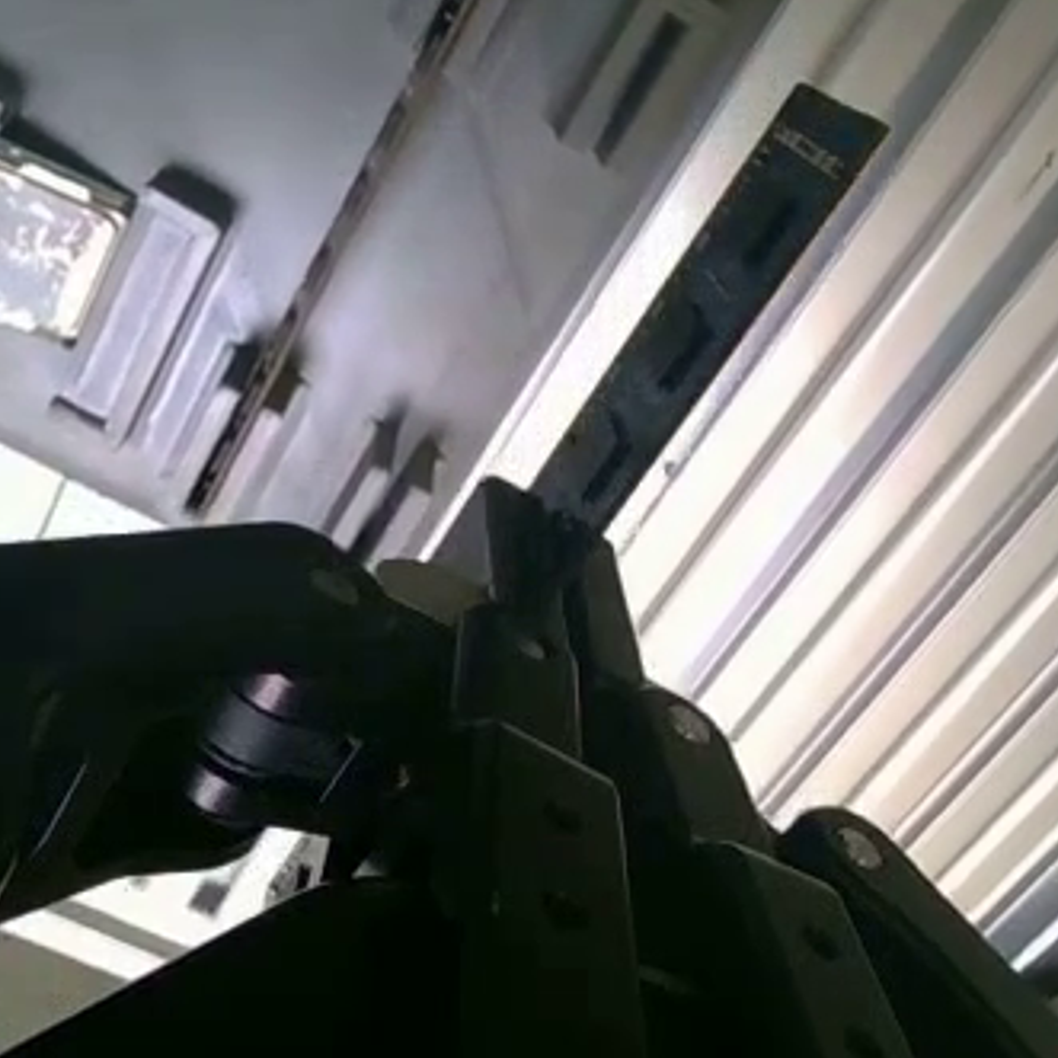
Q: Camera-to-ram range in mm? Roughly is fine.
A: 136 mm
Q: Figure out the length of the ram. [mm] Roughly is fine.
A: 53 mm
